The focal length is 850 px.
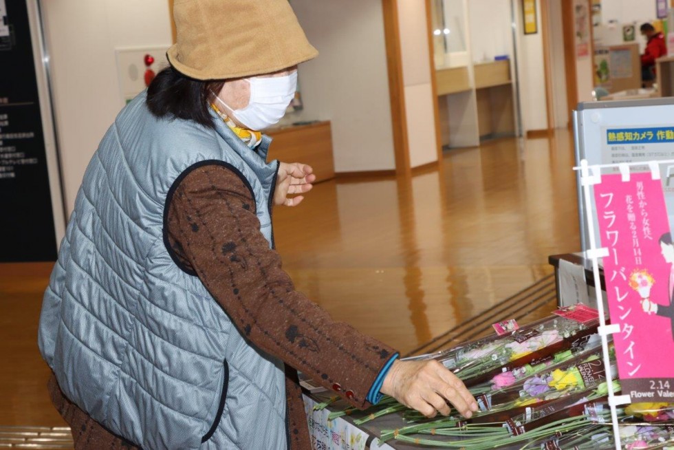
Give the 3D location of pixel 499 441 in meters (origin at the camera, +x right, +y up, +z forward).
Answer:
(0.25, -0.33, 1.30)

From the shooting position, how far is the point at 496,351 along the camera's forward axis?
4.95ft

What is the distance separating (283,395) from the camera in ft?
4.60

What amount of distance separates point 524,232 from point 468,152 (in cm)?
626

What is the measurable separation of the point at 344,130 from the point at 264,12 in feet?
30.7

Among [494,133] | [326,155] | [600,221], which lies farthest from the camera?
[494,133]

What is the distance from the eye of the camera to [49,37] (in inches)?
240

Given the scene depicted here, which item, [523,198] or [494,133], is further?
[494,133]

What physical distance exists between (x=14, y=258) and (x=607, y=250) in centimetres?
613

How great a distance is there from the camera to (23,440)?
11.0ft

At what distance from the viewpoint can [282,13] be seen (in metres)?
1.28

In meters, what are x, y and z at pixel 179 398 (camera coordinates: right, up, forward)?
(-0.24, -0.27, 1.32)

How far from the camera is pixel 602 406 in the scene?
52.2 inches

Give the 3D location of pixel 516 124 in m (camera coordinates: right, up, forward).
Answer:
(3.02, 1.69, 14.32)

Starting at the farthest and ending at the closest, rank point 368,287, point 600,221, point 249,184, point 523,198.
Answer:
point 523,198, point 368,287, point 249,184, point 600,221

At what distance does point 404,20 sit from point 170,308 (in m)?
9.38

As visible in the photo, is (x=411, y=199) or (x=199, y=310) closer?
(x=199, y=310)

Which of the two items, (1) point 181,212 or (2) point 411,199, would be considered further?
(2) point 411,199

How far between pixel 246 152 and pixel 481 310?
325cm

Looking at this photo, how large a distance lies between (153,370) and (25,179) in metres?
5.45

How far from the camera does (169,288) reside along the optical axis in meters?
1.30

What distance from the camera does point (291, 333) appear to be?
1169 mm

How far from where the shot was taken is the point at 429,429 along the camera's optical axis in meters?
1.38
